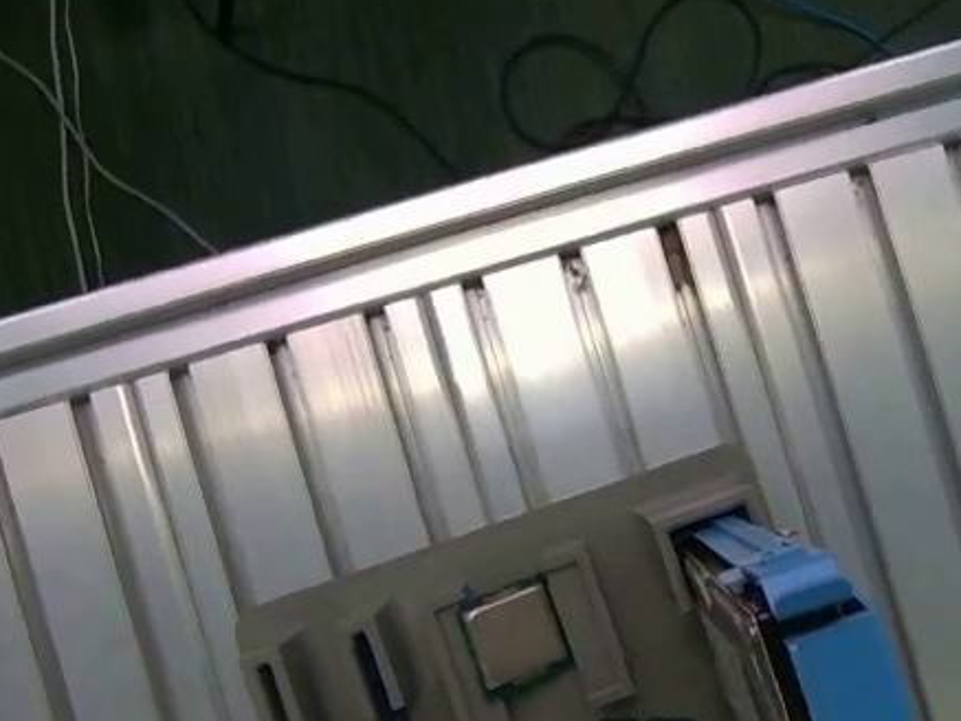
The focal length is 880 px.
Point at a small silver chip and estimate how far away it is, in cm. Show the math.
Location: (515, 636)
Edge pixels: (498, 593), (531, 680)
Size in pixels = √((531 - 498)² + (680 - 593)²) = 93 px
Actual size ≈ 3.4 cm
Distance = focal length · actual size / size in pixels = 880 · 3.4 / 93 = 32.2 cm
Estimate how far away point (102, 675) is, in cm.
33.6
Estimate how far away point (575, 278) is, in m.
0.353
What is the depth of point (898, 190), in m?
0.347
